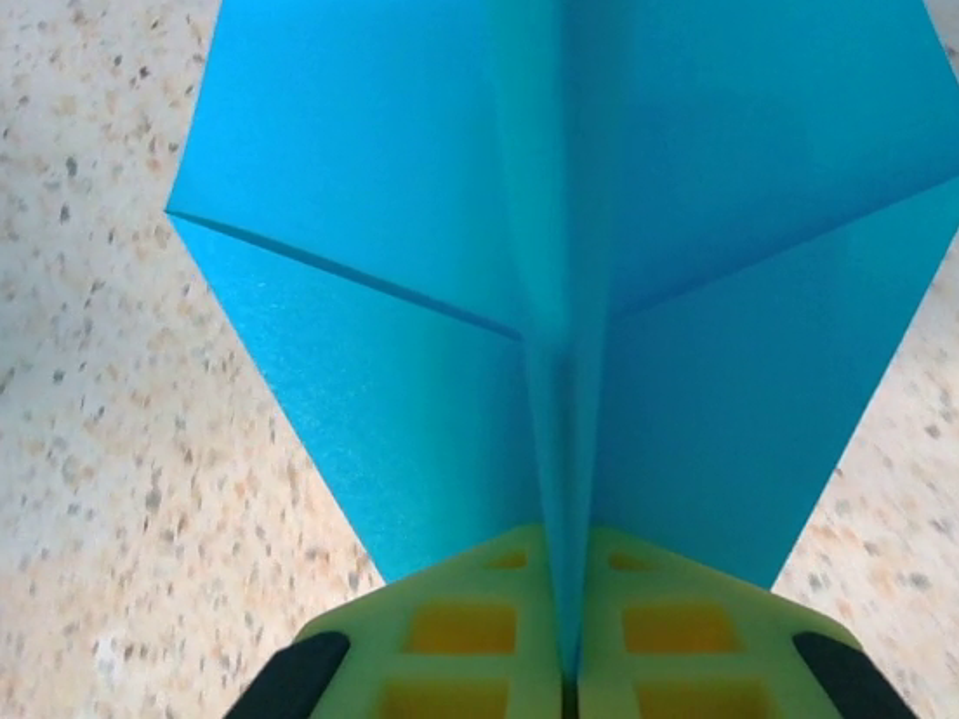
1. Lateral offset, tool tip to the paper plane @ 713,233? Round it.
0.02 m right.
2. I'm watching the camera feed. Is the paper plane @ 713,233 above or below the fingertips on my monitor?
Above.
